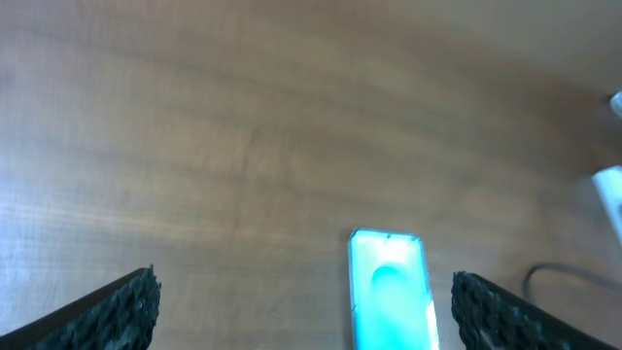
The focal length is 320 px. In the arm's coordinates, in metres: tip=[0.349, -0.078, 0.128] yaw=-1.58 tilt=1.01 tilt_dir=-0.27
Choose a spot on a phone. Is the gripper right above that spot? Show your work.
Phone: pixel (394, 316)
Where the gripper would land: (231, 318)
Offset right in the picture ≈ 0.127 m
Offset up in the picture ≈ 0.006 m
Picture right, in the arm's axes = (cos(yaw), sin(yaw)) = (cos(-1.58), sin(-1.58)) = (-0.009, -1.000)
Picture up, in the arm's axes = (-sin(yaw), cos(yaw)) = (1.000, -0.009)
Move = offset right * picture right + offset up * picture up = 0.127 * (-0.009, -1.000) + 0.006 * (1.000, -0.009) = (0.005, -0.127) m
Target = tip + move = (0.349, -0.078) + (0.005, -0.127) = (0.354, -0.205) m
Length of the move = sqrt(0.005^2 + (-0.127)^2) = 0.127 m
Lined up (within 0.02 m)? 0.127 >= 0.02, so no
